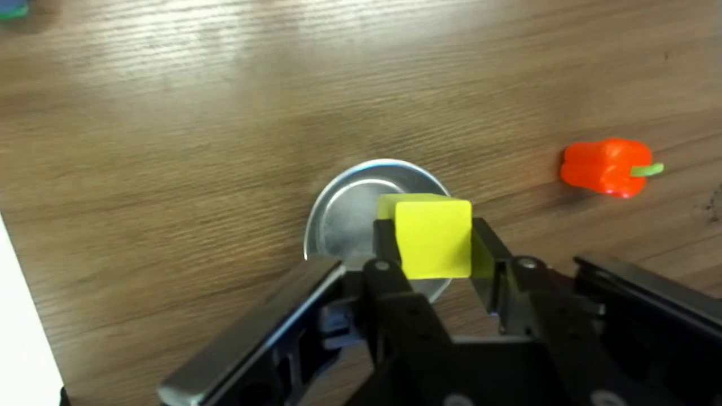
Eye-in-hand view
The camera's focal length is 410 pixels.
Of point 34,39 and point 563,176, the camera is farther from point 563,176.
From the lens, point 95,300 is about 31.9cm away.
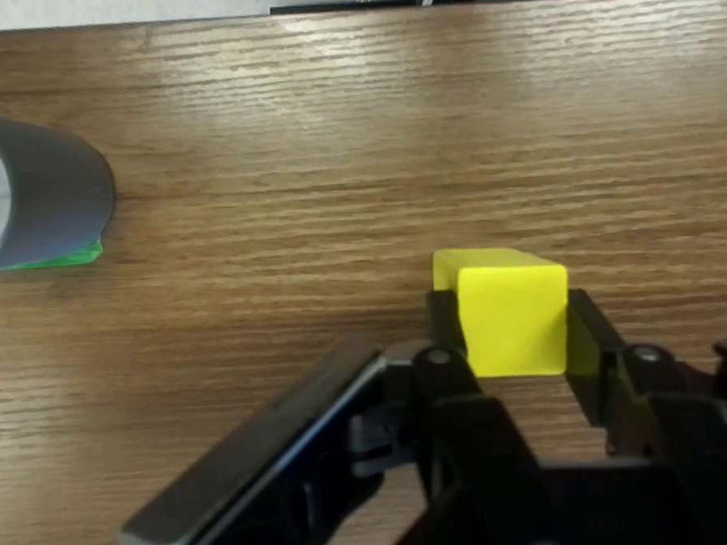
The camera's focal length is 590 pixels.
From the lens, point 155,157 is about 22.2cm away.
